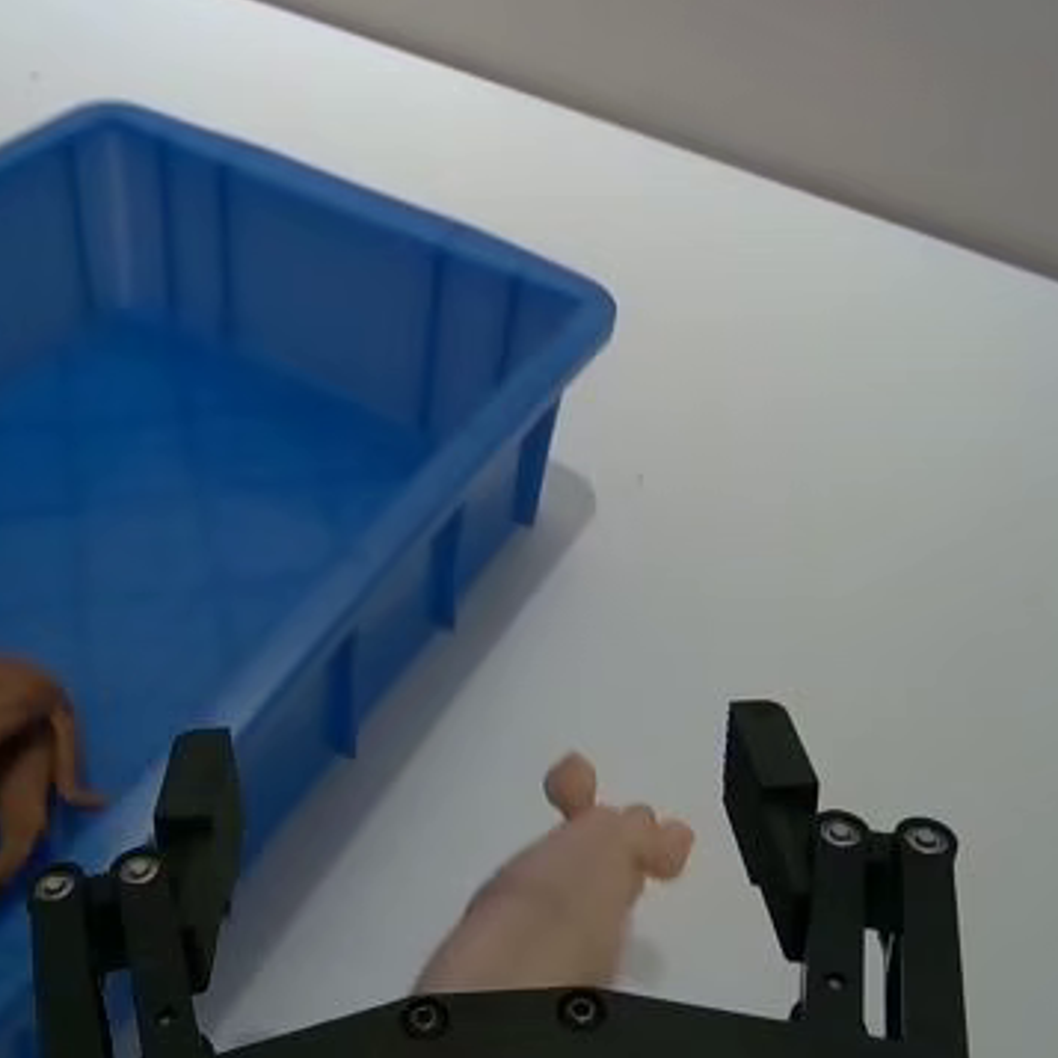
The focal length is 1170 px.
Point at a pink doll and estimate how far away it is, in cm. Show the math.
Position in the image: (549, 905)
Endpoints: (497, 873), (624, 954)
Size in pixels = sqrt((624 - 497)^2 + (954 - 873)^2) = 151 px
Physical size: about 2.7 cm
Distance from the camera = focal length * physical size / size in pixels = 1170 * 2.7 / 151 = 20.9 cm
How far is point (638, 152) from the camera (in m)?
0.530
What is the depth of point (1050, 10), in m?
0.436
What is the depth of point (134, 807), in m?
0.184
